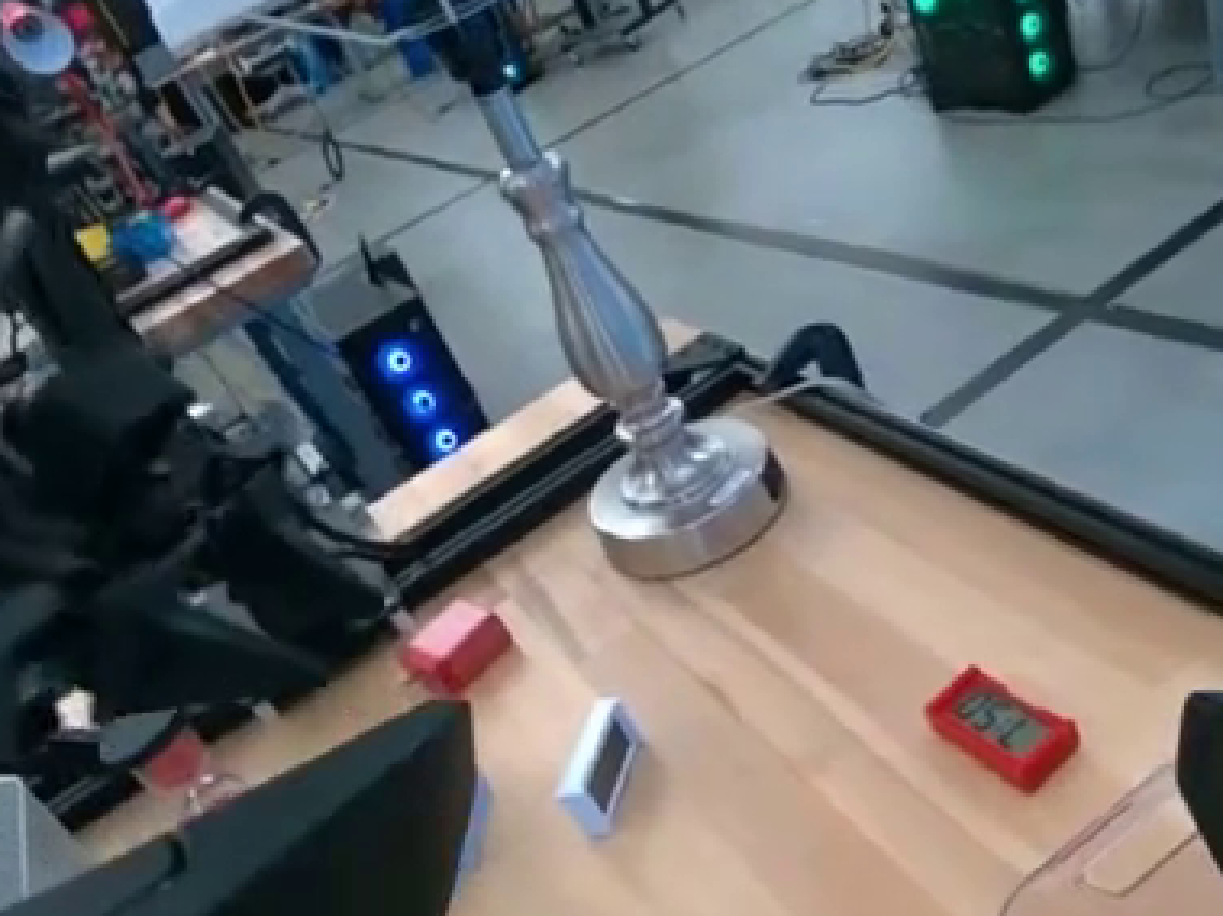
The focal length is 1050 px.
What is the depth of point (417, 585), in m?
0.736
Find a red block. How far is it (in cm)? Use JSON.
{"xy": [456, 646], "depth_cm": 64.2}
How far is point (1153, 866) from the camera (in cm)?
40.7
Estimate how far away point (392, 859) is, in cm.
8.7
